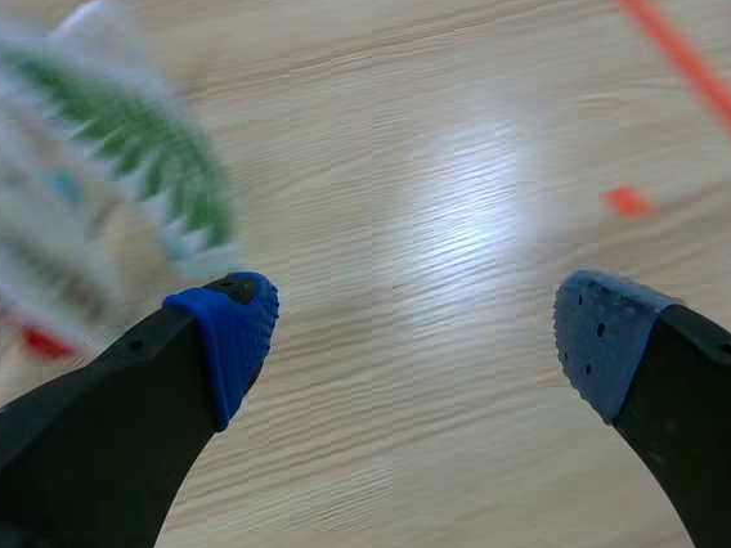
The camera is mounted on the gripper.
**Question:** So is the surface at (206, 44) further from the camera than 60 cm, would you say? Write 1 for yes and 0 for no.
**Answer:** 0

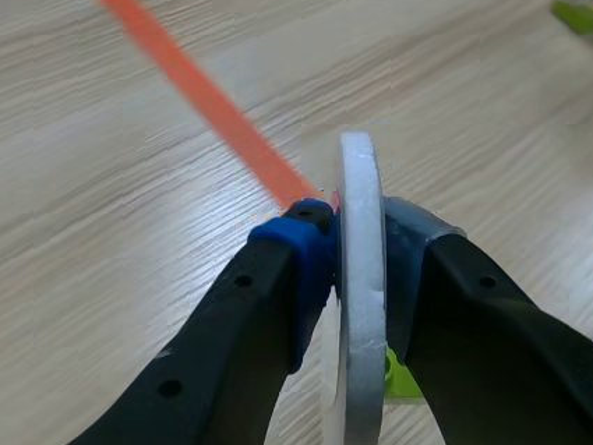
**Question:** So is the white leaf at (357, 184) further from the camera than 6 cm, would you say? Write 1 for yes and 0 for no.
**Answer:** 1

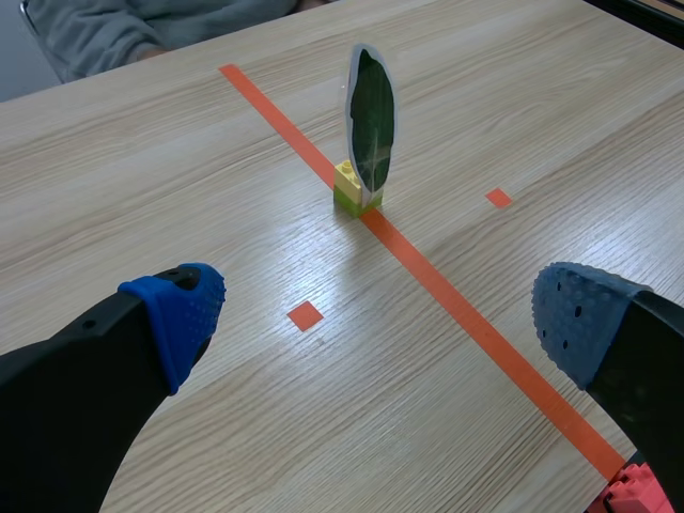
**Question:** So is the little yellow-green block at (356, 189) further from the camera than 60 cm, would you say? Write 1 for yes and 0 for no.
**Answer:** 0

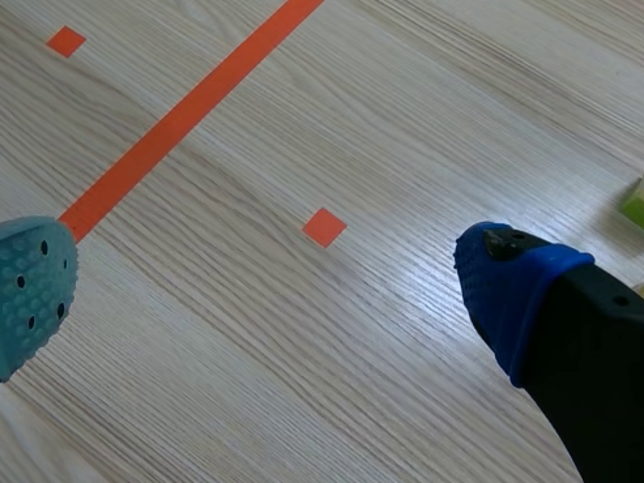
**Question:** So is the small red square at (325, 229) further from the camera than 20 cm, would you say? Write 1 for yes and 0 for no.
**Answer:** 1

